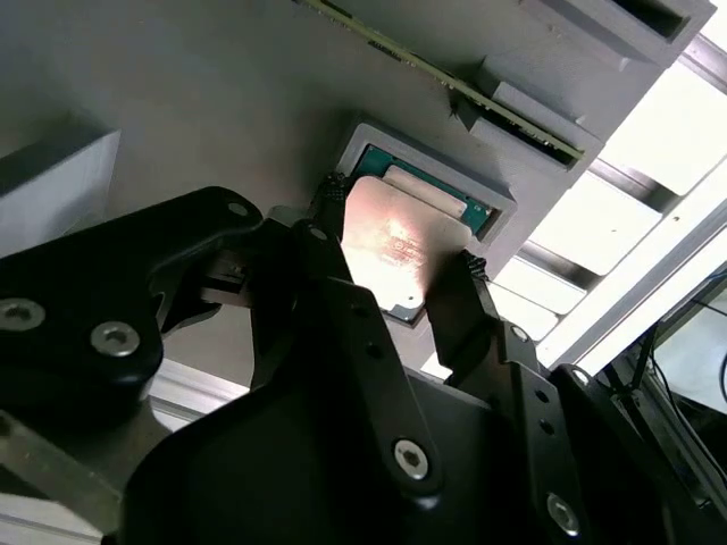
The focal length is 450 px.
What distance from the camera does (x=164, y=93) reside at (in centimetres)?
13.9

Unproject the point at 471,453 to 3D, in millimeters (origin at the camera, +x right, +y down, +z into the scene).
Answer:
(19, 31, 76)

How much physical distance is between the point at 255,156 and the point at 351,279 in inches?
2.78

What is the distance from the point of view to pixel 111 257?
0.078 metres

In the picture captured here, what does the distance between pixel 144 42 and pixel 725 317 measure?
1.355 meters

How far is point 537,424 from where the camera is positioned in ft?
0.272

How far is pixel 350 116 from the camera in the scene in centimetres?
14.1

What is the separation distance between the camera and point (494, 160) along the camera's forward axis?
0.146 meters

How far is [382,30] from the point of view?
127 millimetres

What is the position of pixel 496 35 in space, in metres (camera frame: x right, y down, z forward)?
(0.038, -0.067, 0.127)

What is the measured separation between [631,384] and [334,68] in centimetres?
101.8

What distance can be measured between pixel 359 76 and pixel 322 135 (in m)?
0.022

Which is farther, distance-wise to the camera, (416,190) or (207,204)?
(416,190)

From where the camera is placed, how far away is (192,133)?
14.5cm

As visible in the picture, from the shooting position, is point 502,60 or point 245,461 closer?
point 245,461

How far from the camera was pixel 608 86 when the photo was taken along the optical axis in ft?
0.439

